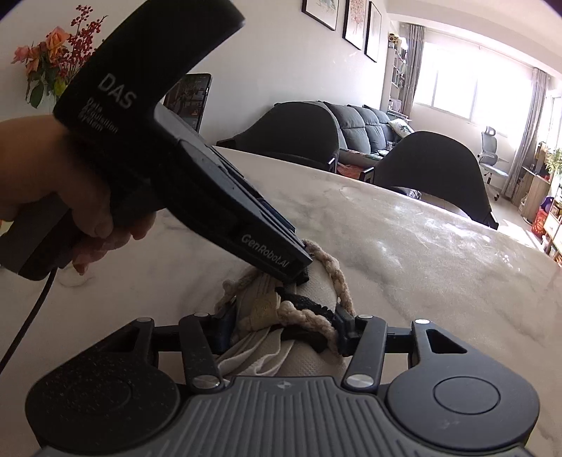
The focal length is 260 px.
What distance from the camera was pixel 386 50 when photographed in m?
2.756

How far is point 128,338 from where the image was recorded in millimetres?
74

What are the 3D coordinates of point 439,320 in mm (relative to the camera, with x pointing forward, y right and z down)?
(185, 130, 64)

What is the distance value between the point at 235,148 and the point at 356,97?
78.05 inches

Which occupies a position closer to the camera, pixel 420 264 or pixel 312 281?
pixel 312 281

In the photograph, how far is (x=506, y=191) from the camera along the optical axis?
10.805 ft

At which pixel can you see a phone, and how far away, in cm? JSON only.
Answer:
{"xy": [191, 98], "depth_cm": 35.3}

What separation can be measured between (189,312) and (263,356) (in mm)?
101

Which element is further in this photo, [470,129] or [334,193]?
[470,129]

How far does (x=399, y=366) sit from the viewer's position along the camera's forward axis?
14.9 cm

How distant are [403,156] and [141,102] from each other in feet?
3.445

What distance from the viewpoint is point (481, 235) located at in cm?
32.2

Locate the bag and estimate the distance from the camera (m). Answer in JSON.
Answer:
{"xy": [309, 359], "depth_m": 0.100}

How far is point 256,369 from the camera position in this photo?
92 millimetres

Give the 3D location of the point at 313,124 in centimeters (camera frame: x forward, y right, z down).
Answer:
(108.3, 13.2, -52.9)

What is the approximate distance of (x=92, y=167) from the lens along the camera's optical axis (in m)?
0.075

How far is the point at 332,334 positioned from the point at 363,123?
2.411 metres

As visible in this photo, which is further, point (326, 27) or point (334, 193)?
point (326, 27)

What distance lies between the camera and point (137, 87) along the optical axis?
2.51 inches
